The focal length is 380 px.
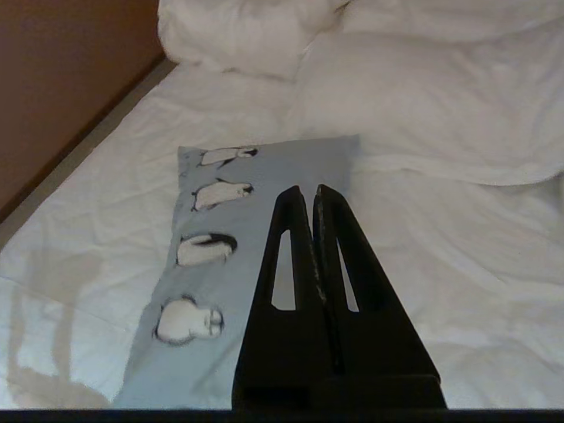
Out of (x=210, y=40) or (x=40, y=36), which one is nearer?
(x=210, y=40)

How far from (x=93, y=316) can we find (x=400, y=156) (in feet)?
2.274

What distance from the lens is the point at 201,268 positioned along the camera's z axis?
56.1 cm

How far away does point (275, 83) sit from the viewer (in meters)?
1.094

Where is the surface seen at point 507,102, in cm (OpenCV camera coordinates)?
(45.9, -22.2, 77.0)

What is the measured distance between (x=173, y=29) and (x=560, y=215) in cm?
105.2

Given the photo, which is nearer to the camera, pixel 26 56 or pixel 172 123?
pixel 172 123

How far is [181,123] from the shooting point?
1.003 m

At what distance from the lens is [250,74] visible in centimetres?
112.6

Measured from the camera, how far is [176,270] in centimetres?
58.6

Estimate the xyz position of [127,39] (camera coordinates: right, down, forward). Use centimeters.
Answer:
(-80.2, -89.4, 199.2)

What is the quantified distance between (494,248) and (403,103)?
346 mm

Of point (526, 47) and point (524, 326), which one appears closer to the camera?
point (524, 326)

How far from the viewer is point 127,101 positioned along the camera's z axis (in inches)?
79.92

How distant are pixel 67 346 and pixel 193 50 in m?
0.872

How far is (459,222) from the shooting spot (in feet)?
2.498

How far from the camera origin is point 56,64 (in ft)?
5.369

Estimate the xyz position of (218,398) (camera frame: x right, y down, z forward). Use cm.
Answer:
(-8.1, 24.0, 48.8)

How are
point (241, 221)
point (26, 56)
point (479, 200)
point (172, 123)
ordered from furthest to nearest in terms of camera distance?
1. point (26, 56)
2. point (172, 123)
3. point (479, 200)
4. point (241, 221)

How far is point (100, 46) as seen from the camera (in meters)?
1.838

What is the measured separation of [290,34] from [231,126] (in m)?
0.286

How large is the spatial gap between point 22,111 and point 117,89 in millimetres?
542

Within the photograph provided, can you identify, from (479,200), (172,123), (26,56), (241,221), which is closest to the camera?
(241,221)
